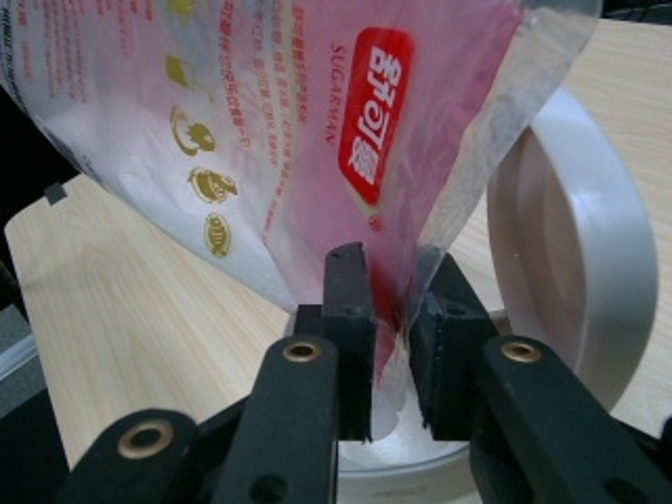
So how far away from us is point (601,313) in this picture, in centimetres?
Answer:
8 centimetres.
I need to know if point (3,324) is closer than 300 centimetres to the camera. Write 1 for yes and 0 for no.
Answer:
1
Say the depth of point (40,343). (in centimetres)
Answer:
37 centimetres.
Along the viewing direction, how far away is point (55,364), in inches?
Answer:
14 inches.
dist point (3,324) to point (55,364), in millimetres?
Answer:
1285 millimetres.
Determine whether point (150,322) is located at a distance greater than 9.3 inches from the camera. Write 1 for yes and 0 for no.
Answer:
1
